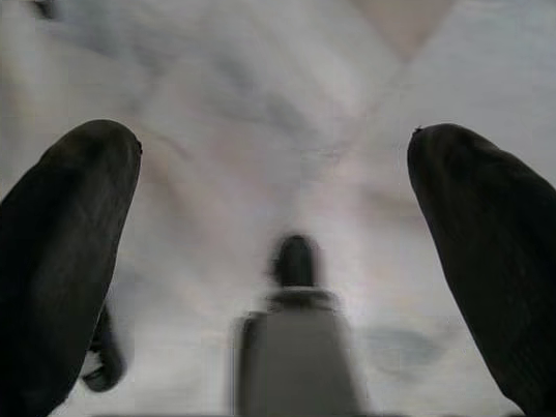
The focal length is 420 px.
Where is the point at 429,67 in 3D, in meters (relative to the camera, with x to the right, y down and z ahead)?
(0.221, -0.206, 0.610)

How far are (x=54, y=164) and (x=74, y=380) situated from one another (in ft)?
0.134

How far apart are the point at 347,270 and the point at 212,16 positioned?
426 millimetres

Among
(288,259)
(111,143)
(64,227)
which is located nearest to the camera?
(64,227)

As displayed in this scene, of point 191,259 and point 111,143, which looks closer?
point 111,143

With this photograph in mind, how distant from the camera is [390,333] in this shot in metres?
0.638

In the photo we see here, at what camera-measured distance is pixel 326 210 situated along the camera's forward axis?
62.6cm

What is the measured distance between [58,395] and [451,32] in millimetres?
672

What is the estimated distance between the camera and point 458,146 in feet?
0.281

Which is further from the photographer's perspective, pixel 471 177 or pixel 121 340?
pixel 121 340

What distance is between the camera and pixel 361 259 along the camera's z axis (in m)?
0.630

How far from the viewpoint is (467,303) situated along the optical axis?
3.27 inches

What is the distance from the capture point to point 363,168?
0.622 meters

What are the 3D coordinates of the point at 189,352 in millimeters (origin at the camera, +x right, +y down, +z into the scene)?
(-134, 220, 645)

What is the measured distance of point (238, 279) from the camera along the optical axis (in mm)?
634

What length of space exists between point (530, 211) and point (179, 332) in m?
0.634

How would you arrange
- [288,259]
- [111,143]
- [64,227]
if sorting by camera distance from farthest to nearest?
[288,259]
[111,143]
[64,227]

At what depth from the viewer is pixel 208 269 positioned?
63.3 cm

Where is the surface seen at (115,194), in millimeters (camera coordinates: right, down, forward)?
(-33, -3, 83)

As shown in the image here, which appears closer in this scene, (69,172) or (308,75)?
(69,172)

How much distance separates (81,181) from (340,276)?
58.3 cm

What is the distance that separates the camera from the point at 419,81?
0.612 meters

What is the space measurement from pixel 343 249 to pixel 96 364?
0.405 metres
